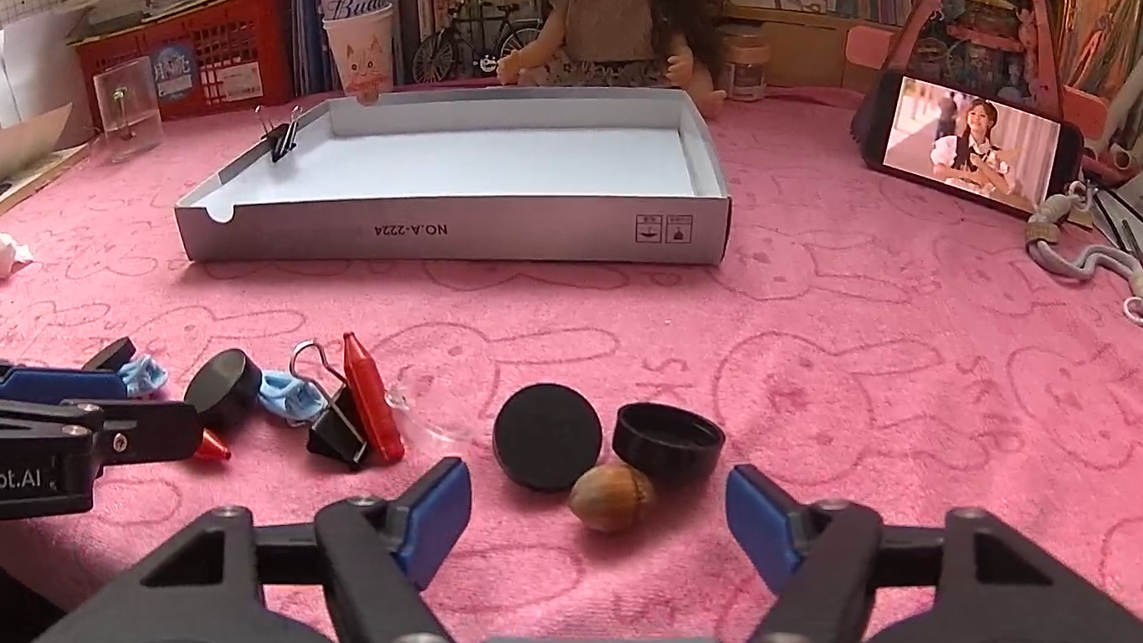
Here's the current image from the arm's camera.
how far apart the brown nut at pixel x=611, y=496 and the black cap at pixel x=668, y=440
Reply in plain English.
The distance from the brown nut at pixel x=611, y=496 to the black cap at pixel x=668, y=440 is 1.3 in.
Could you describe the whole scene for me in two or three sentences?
A surface covered with a pink cloth patterned with rabbit outlines holds black caps, an acorn-like brown item, a binder clip, a red crayon-like piece and some blue bits, with dark gripper parts in the foreground. Behind them sits a shallow, open white box with another binder clip on its edge. Further back are a red basket, a paper cup, a seated doll, a small model bicycle and a phone showing a picture of a woman.
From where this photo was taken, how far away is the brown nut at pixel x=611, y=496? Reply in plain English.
Along the camera's viewing axis, the brown nut at pixel x=611, y=496 is 6.6 in out.
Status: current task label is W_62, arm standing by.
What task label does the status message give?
The task label is W_62.
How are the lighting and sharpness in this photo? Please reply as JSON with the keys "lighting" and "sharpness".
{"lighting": "bright, with the upper left brightest", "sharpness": "mostly clear but a little soft"}
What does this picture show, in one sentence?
It shows robotic gripper jaws over a pink cloth scattered with small items, in front of an open white box and a cluttered background.
